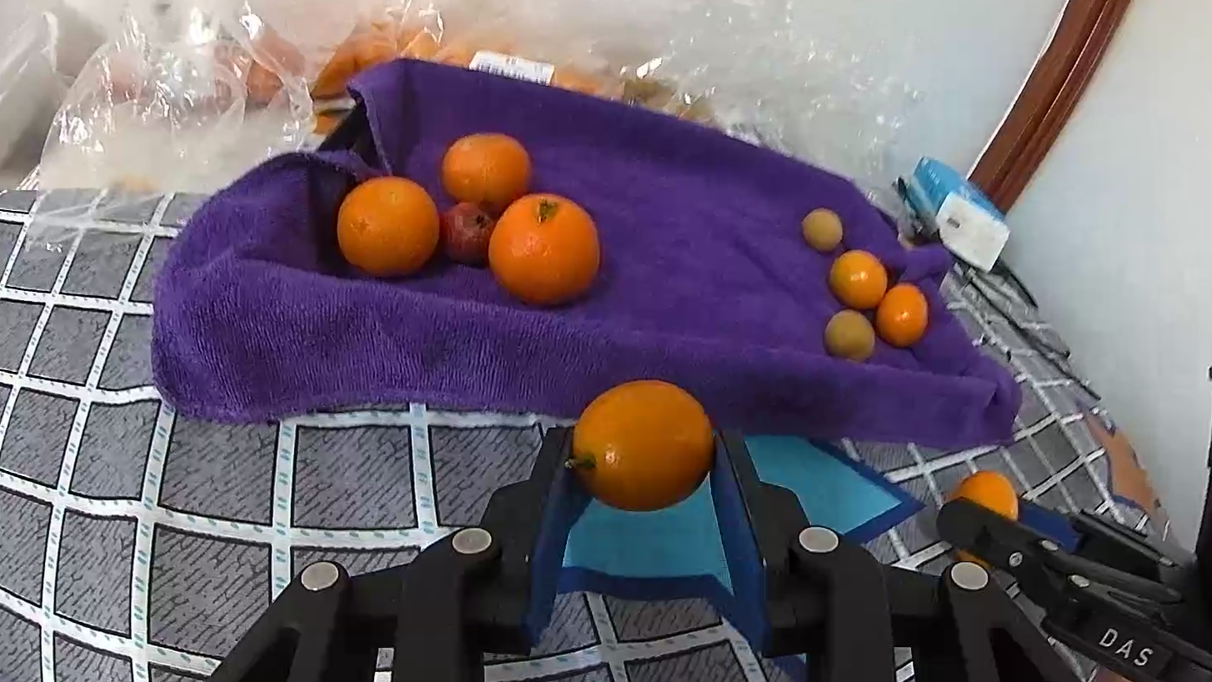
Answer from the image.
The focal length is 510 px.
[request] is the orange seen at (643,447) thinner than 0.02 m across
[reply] Nope
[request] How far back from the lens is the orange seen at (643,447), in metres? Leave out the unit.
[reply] 0.105
